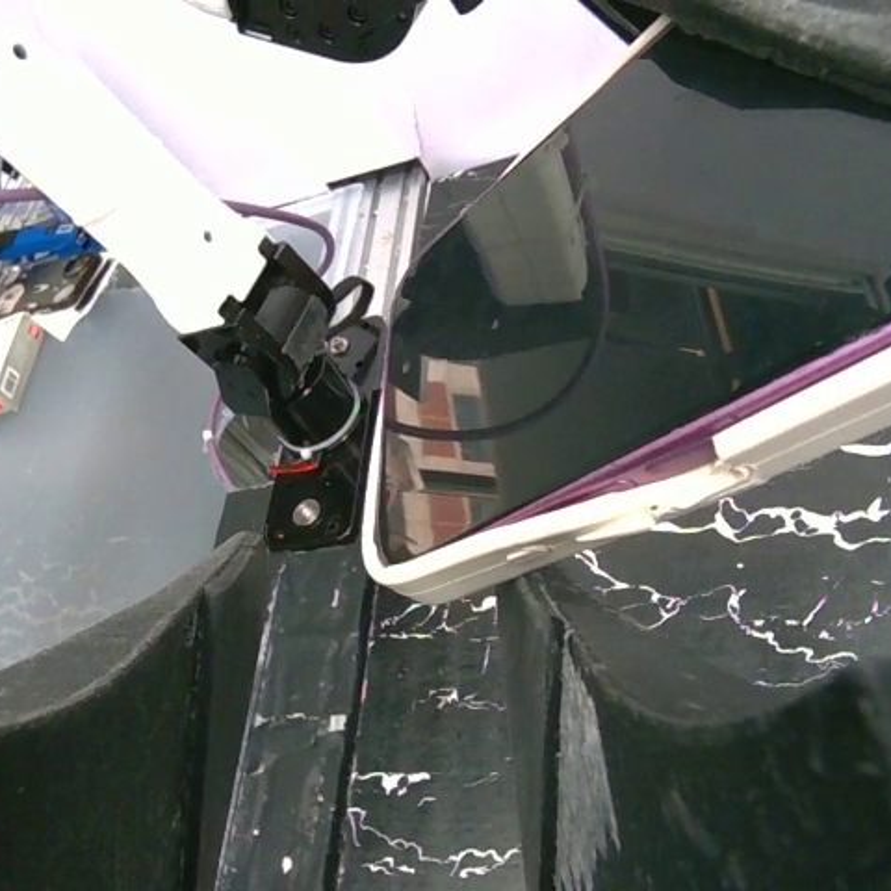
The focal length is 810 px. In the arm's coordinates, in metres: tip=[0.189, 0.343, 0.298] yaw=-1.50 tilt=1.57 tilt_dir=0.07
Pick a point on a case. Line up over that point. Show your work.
Case: pixel (448, 574)
Where the gripper would land: (644, 869)
Gap right in the image ≈ 0.019 m (measured in the arm's xy plane; from this camera angle, the point appears left of the landing spot)
Gap up in the image ≈ -0.018 m (measured in the arm's xy plane; from this camera angle, the point appears above the landing spot)
Image right, in the arm's axes = (cos(yaw), sin(yaw)) = (cos(-1.50), sin(-1.50)) = (0.071, -0.997)
Image up, in the arm's axes = (-sin(yaw), cos(yaw)) = (0.997, 0.071)
Move = gap right × image right + gap up × image up = 0.019 × (0.071, -0.997) + (-0.018) × (0.997, 0.071) = (-0.017, -0.020) m
Target = tip + move = (0.189, 0.343) + (-0.017, -0.020) = (0.172, 0.323) m
Distance to move = √((-0.017)² + (-0.020)²) = 0.026 m
Lined up before the move (within 0.02 m)? 0.026 ≥ 0.02, so no
